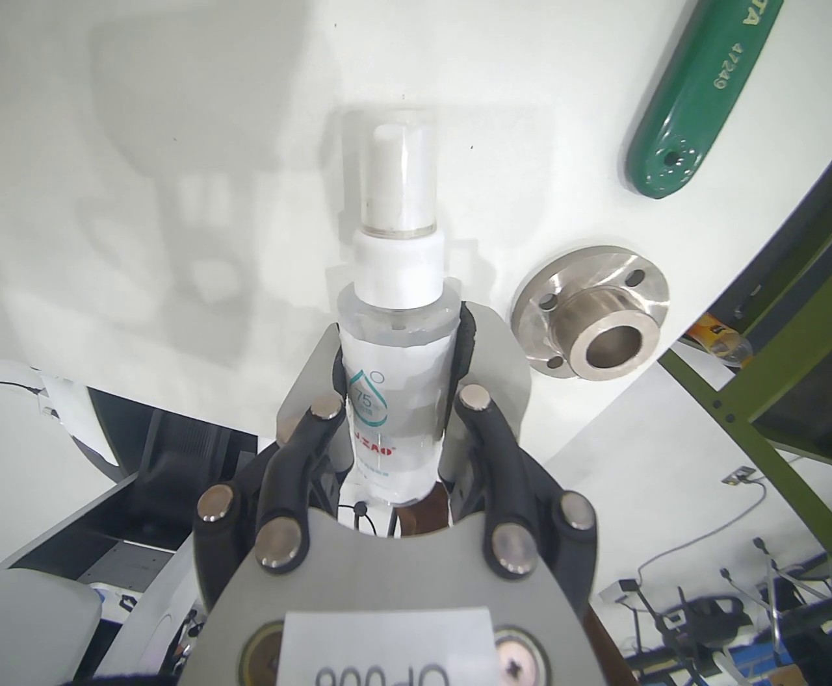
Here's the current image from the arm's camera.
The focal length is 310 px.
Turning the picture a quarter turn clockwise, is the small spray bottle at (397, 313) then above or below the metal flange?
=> Above
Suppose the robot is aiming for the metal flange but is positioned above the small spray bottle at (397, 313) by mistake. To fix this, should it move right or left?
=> Right
